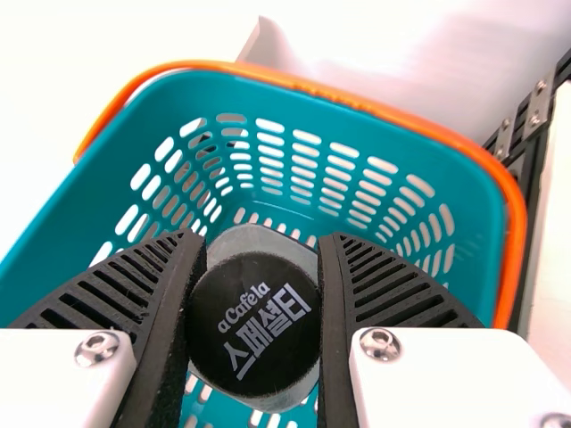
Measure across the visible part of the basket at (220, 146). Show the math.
Actual size ≈ 28.0 cm
Opposite edges: (55, 193), (520, 195)
Size in the image = √((520 - 55)² + (195 - 193)²) = 465 px
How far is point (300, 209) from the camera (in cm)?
41.1
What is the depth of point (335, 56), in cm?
60.2
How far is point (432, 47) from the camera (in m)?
0.52
